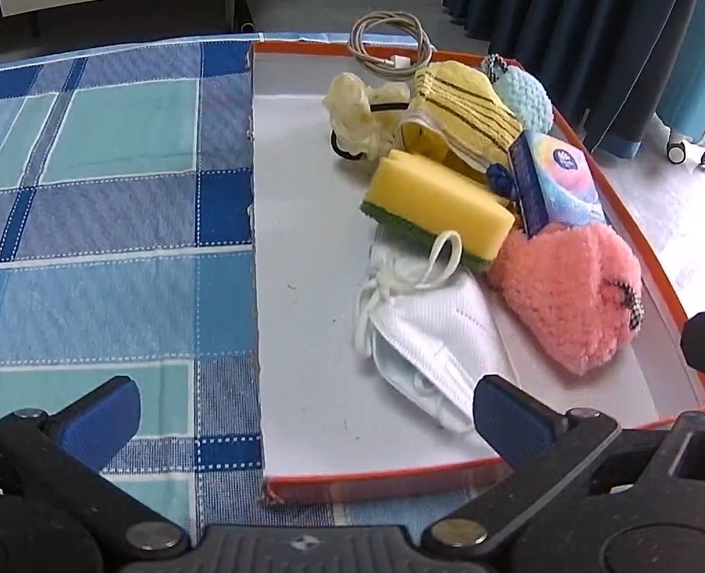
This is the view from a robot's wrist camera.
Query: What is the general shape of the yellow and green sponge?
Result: A rectangular block
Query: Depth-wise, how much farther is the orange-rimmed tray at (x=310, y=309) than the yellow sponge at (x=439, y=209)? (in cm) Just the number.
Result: 4.2
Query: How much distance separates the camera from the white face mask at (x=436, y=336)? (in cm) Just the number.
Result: 22.9
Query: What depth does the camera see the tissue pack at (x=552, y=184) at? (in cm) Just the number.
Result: 28.1
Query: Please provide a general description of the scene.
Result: A shallow white tray with an orange rim rests on a blue and teal plaid cloth and holds assorted soft household items, including a sponge, a white face mask and fuzzy fabric articles. The two jaws of a black gripper with blue pads are visible in the foreground, and dark curtains hang in the background.
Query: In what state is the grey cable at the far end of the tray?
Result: Coiled into a loop
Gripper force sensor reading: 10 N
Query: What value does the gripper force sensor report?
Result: 10 N
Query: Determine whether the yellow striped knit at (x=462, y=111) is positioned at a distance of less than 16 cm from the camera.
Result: nope
